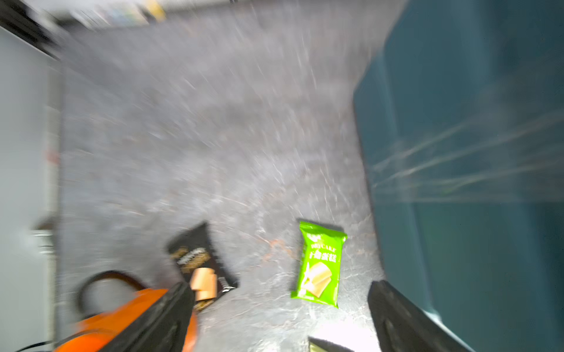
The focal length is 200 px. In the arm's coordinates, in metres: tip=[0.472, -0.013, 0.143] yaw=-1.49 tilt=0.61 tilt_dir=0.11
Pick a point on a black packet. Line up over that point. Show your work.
Black packet: pixel (191, 248)
Going straight down, the gripper lands at: (282, 241)
Offset right in the image ≈ -0.101 m
Offset up in the image ≈ -0.005 m
Image right, in the arm's axes = (cos(yaw), sin(yaw)) = (cos(-1.49), sin(-1.49)) = (0.081, -0.997)
Image up, in the arm's axes = (-sin(yaw), cos(yaw)) = (0.997, 0.081)
Move = offset right * image right + offset up * image up = -0.101 * (0.081, -0.997) + (-0.005) * (0.997, 0.081) = (-0.013, 0.100) m
Target = tip + move = (0.472, -0.013) + (-0.013, 0.100) = (0.459, 0.087) m
Distance to move = sqrt((-0.013)^2 + 0.100^2) = 0.101 m
Lined up already (within 0.02 m)? 0.101 >= 0.02, so no
